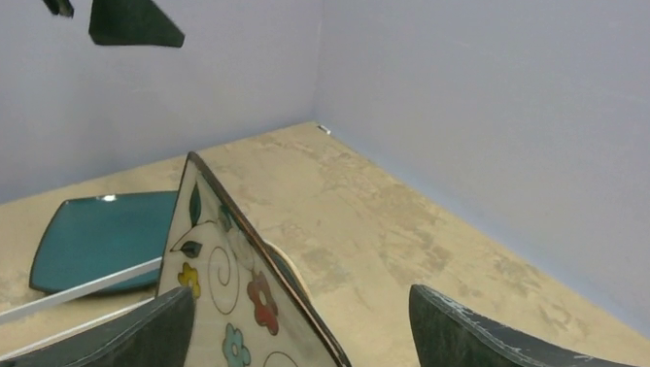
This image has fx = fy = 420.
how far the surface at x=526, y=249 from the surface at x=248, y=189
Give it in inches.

My estimate is 16.4 inches.

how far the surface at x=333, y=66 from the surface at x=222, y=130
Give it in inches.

My estimate is 9.8 inches.

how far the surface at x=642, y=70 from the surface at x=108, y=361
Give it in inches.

My estimate is 21.0 inches.

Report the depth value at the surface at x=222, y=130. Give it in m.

Estimated at 0.794 metres.

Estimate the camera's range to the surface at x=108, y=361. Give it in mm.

It's 79 millimetres away.

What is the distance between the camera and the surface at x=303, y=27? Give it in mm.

801 millimetres from the camera.

